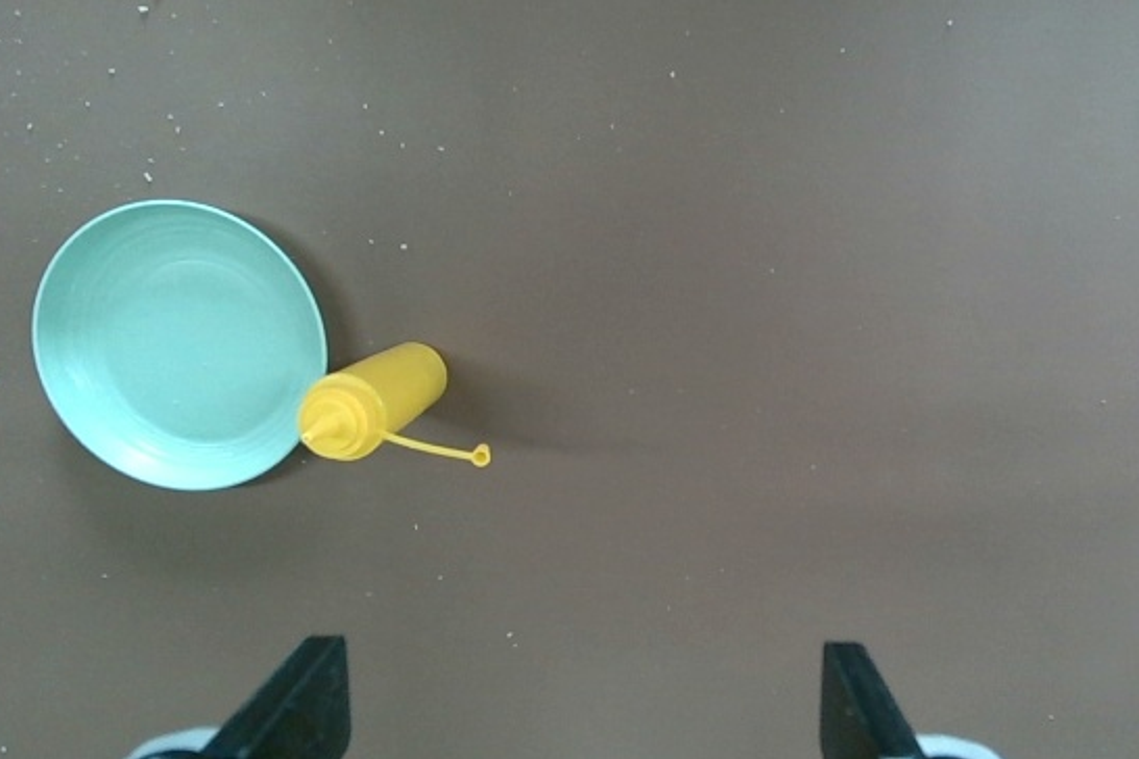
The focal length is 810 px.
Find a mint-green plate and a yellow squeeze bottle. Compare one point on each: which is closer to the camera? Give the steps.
Mint-green plate: at (178, 332), depth ~ 55.8 cm
Yellow squeeze bottle: at (355, 409), depth ~ 41.9 cm
Compare the depths: 41.9 < 55.8
Answer: yellow squeeze bottle
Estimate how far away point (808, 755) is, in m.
0.622
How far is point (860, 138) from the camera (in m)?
0.543
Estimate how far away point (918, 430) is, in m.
0.578
